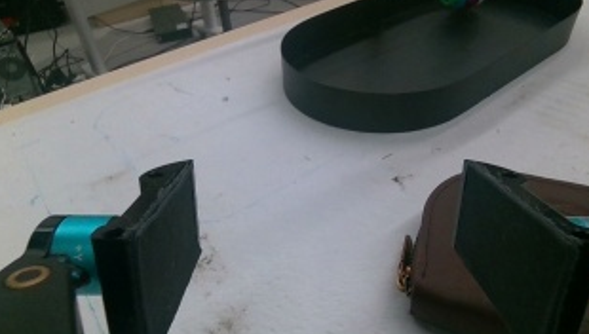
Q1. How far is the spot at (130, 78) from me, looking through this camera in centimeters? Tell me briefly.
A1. About 37 centimetres.

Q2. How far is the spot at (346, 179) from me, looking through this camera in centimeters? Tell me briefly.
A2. About 25 centimetres.

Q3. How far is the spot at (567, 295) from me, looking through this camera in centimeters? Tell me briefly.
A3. About 7 centimetres.

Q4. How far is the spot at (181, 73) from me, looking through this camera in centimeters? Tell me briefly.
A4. About 37 centimetres.

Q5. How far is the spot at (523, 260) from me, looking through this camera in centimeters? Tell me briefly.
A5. About 8 centimetres.

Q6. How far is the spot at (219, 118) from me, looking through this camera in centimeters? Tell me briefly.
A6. About 31 centimetres.

